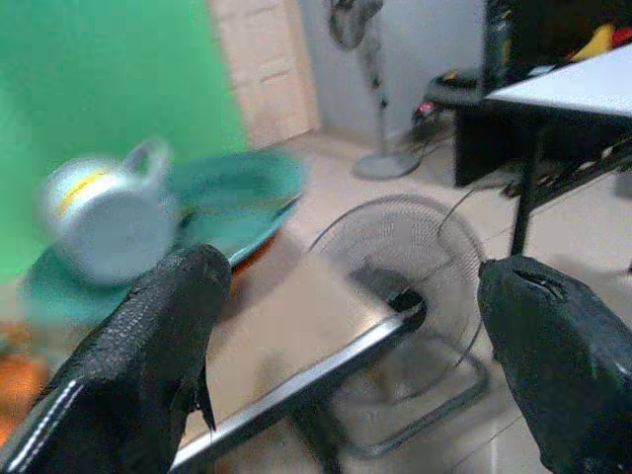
**Is the surface at (294, 408) at less than 20 centimeters from the camera? Answer yes or no.**
no

**Is the surface at (590, 428) or is the surface at (315, 341) the farther one from the camera?**
the surface at (315, 341)

**What depth does the camera see the surface at (89, 228) at in centimetres? Round it.**
~27 centimeters

**Does the camera see the surface at (322, 294) at a greater distance than the surface at (522, 353)? Answer yes or no.**
yes

**How far do you reckon the surface at (294, 408) is from the surface at (89, 228) in centimetres? Round it.**
~18 centimeters

**Distance, the surface at (114, 215) to the surface at (322, 294) in centimetres? Round it.**
~17 centimeters

**Compute the depth of the surface at (114, 215) in camera coordinates. Answer in centimetres. Round it.**
~28 centimeters

**Measure how far the surface at (590, 428) and the surface at (315, 341) are from each other. Answer in centimetres. Round it.**
~24 centimeters

